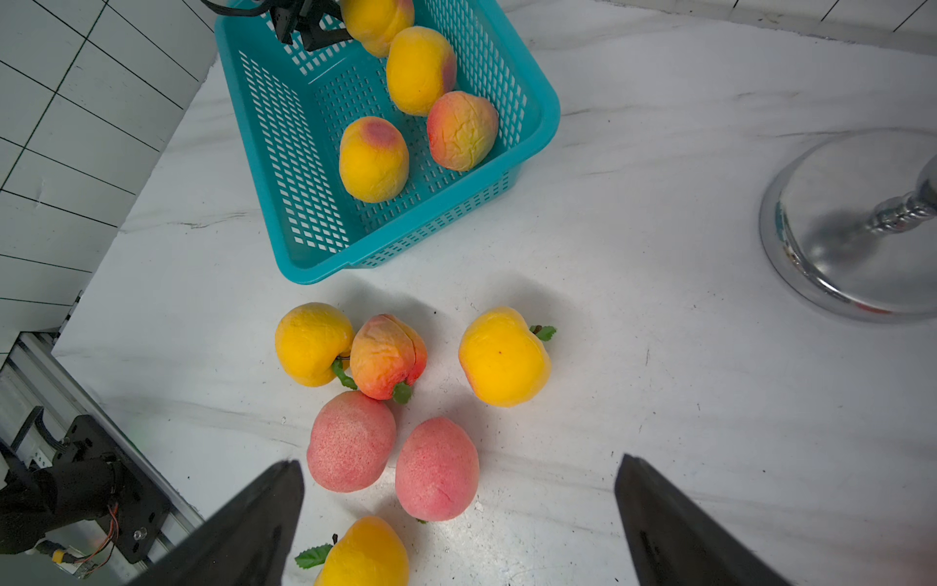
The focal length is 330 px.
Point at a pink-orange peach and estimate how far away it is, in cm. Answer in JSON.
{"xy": [437, 462], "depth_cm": 25.8}
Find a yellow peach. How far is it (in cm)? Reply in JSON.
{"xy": [421, 59], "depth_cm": 33.4}
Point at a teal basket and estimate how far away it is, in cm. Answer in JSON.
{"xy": [300, 94], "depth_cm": 44.7}
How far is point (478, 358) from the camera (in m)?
0.265
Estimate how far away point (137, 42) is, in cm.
50.8
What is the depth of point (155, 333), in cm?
44.5
